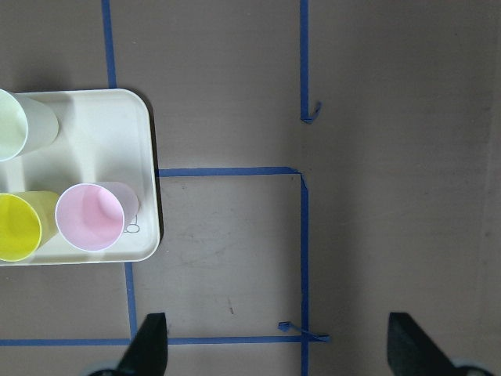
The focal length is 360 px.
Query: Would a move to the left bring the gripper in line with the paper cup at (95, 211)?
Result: Yes
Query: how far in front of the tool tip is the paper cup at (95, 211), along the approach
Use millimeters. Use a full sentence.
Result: The approach depth from the fingertips to the paper cup at (95, 211) is about 306 mm.
